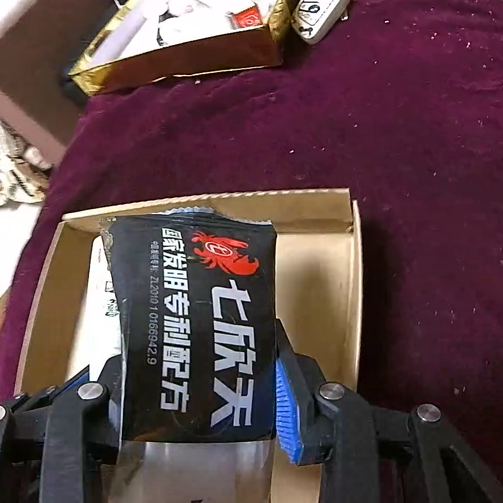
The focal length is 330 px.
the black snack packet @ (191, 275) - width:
5 cm.
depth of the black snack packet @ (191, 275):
10 cm.
